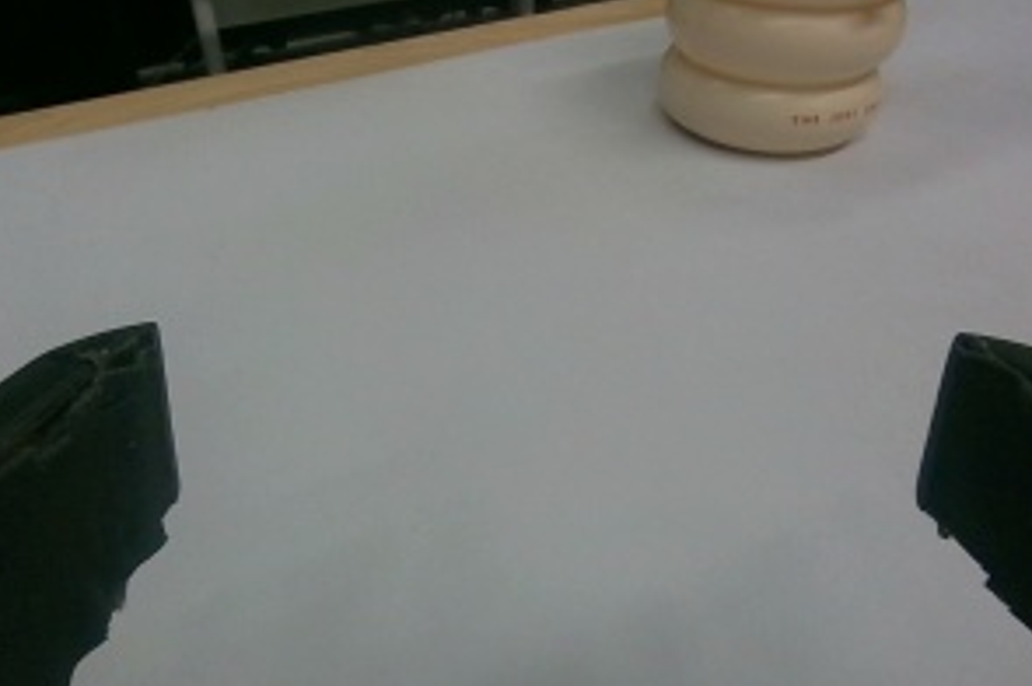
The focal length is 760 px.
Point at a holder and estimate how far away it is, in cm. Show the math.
Position in the image: (781, 40)
Edge pixels: (669, 17), (899, 37)
Size in the image = √((899 − 669)² + (37 − 17)²) = 231 px
Physical size ≈ 9.6 cm
Depth = focal length × physical size ÷ size in the image = 760 × 9.6 ÷ 231 = 31.6 cm
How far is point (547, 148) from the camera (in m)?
0.36
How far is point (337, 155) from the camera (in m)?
0.35
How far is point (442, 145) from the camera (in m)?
0.36
